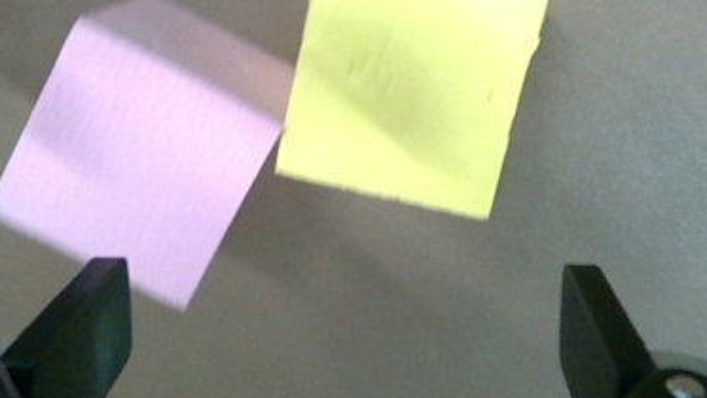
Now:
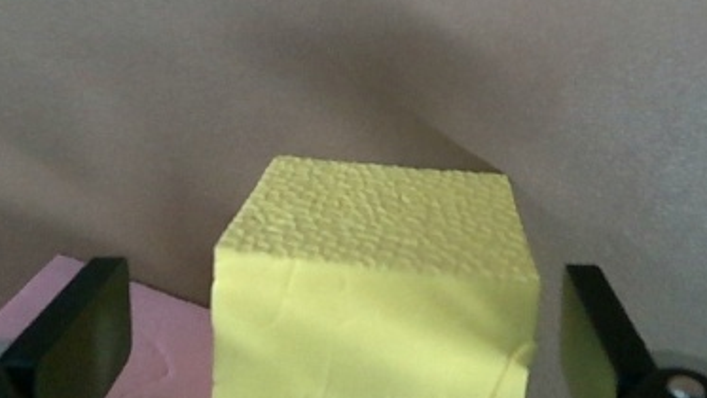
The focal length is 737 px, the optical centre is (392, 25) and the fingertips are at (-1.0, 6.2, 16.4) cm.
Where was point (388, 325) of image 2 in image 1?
[436, 10]
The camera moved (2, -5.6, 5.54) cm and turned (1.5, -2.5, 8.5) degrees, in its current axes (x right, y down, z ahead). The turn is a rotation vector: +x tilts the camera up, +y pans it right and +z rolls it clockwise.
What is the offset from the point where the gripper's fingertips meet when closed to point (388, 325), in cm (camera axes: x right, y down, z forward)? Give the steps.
In image 1: (436, 10)
Lens distortion: small
Without the rotation = (436, 10) rotated by (-1.5, 2.5, -8.5) degrees = (467, 20)
Disparity in y = 20 − 325 = -305 px
Pixels from centre = 20 − 25 = -5 px
Depth = (focal length × move down − pixels from centre × move ahead) / disparity = (737 × (-5.6) − (-5) × 5.54) / (-305) = (-4127.2 − (-27.7)) / (-305) = -4099.5 / (-305) = 13.4 cm
Right of the camera = (x − centre x) × depth / focal length = (388 − 392) × 13.4 / 737 = -0.1 cm
Down from the camera = (y − centre y) × depth / focal length = (325 − 25) × 13.4 / 737 = 5.5 cm
Offset = (right, down, depth) − fingertips = (-0.1, 5.5, 13.4) − (-1.0, 6.2, 16.4) = (0.9, -0.7, -3.0) cm
Would the fingertips close on that exact spot? maybe
